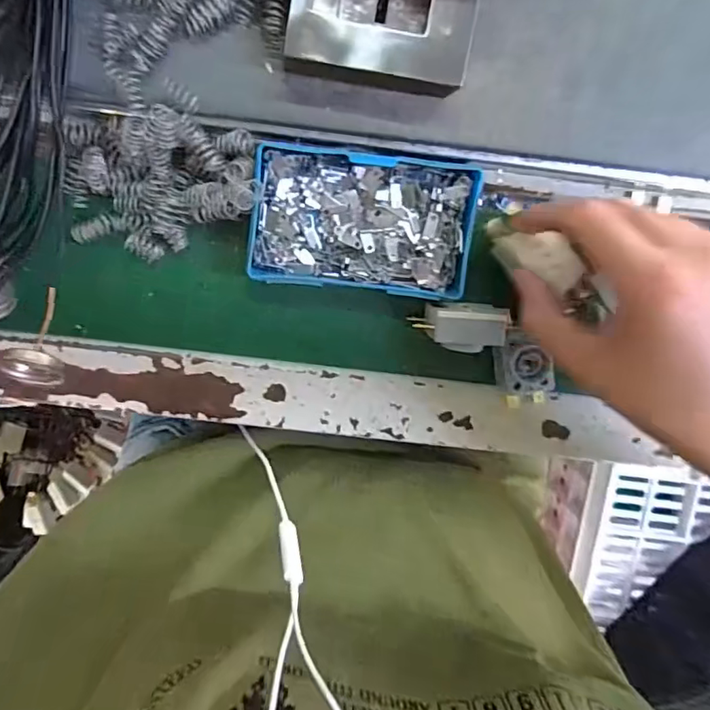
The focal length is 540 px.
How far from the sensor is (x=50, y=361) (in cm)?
21.3

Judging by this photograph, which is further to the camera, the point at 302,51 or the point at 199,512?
the point at 199,512

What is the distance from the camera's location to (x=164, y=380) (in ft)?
1.009

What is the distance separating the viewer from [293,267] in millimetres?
288

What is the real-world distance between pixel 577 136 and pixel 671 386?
4.98 inches

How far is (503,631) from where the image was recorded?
11.52 inches

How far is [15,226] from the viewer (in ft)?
0.826

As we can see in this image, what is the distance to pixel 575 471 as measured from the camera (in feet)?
2.092

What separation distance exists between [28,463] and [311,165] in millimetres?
595

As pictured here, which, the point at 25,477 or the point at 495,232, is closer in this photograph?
the point at 495,232

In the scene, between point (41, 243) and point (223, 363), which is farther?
point (223, 363)

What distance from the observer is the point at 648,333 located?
0.745 feet

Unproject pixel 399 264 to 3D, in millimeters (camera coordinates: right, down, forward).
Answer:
(23, -50, 291)

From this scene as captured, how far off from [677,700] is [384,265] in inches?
22.67

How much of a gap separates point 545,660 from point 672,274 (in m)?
0.184

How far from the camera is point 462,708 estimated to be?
0.253 m

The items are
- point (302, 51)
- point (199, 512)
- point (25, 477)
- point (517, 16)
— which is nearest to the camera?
point (302, 51)

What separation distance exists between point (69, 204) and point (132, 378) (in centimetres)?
10.3

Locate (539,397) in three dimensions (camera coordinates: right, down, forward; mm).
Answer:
(104, 21, 333)

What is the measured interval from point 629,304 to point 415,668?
0.182 meters

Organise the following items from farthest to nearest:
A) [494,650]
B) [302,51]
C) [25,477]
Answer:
[25,477] > [494,650] > [302,51]

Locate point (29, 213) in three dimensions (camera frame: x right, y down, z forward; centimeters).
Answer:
(-16.7, -7.2, 25.4)

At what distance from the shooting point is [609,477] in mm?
601
